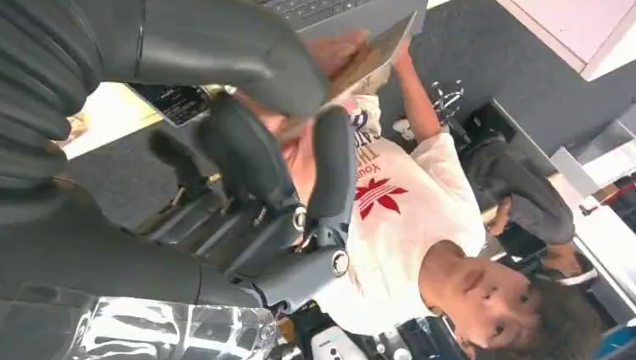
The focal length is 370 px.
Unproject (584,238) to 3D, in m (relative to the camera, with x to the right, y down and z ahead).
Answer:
(3.740, 0.819, 5.108)

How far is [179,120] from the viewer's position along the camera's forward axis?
56.8cm

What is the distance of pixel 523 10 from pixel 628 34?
0.151 metres

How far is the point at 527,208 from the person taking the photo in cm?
178.8

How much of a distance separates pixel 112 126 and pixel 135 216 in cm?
165.2

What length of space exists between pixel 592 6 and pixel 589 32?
32mm

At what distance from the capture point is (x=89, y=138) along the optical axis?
0.521 m

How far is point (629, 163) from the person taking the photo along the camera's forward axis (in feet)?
15.130

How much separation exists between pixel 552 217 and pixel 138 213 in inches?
83.88

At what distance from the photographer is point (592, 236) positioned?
5.081 m

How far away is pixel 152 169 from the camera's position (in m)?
1.782

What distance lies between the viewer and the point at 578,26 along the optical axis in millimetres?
495

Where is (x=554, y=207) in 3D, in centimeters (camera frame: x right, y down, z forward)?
(115.6, 13.4, 178.5)

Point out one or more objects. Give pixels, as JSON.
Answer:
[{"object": "thin tan card", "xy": [377, 48]}]

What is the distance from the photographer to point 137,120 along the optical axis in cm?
54.3
